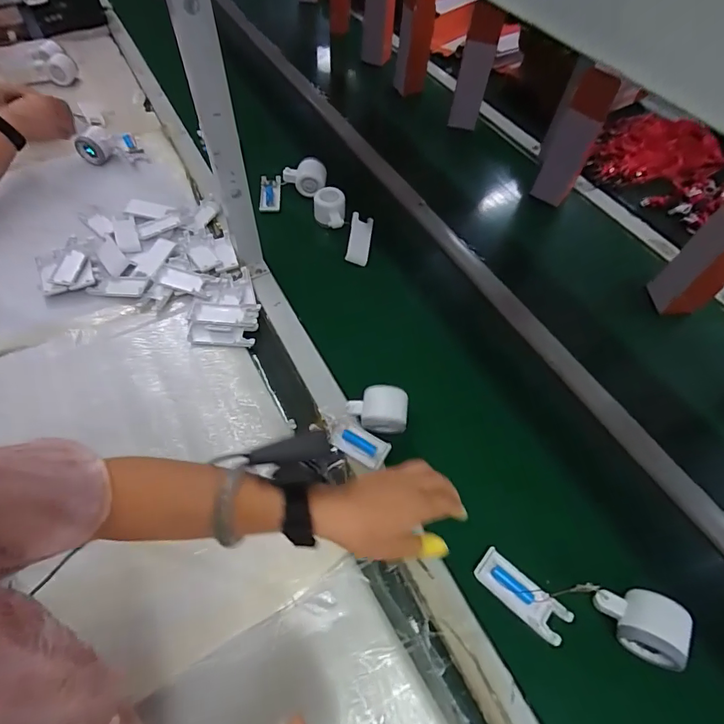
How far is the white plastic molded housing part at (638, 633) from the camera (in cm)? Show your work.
Edges: (592, 597), (690, 646)
Physical size ≈ 11.6 cm
Apparent size = √((690 - 592)² + (646 - 597)²) = 110 px
Focal length ≈ 430 px
Depth = focal length × physical size / apparent size = 430 × 11.6 / 110 = 45.3 cm
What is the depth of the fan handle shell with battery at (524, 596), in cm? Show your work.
Edges: (475, 567), (562, 640)
Physical size ≈ 12.7 cm
Apparent size = √((562 - 475)² + (640 - 567)²) = 114 px
Depth = focal length × physical size / apparent size = 430 × 12.7 / 114 = 47.9 cm
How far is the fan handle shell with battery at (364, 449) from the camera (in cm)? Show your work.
Edges: (331, 430), (385, 460)
Physical size ≈ 8.2 cm
Apparent size = √((385 - 331)² + (460 - 430)²) = 62 px
Depth = focal length × physical size / apparent size = 430 × 8.2 / 62 = 56.9 cm
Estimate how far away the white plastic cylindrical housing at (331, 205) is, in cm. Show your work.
Edges: (330, 186), (330, 228)
Physical size ≈ 7.8 cm
Apparent size = 228 - 186 = 42 px
Depth = focal length × physical size / apparent size = 430 × 7.8 / 42 = 79.9 cm
